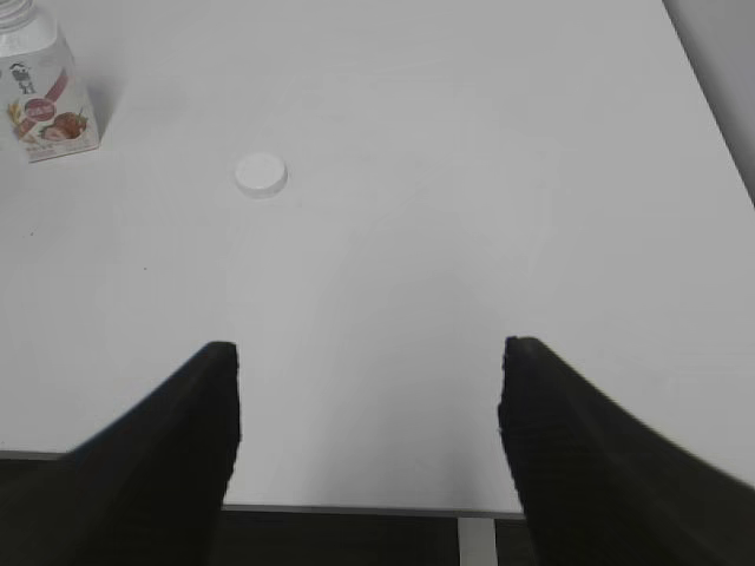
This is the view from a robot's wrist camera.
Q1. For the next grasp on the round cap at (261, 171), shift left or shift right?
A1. Confirmed: left.

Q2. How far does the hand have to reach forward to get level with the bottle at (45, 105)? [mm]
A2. Approx. 325 mm.

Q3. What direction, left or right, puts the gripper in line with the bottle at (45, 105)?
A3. Pretty sure it's left.

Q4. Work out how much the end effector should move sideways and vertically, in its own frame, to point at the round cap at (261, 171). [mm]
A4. Go 82 mm left and 50 mm down.

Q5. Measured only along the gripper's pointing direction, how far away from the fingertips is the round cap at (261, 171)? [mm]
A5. The round cap at (261, 171) is 343 mm ahead.

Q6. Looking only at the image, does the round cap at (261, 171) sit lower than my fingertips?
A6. No.

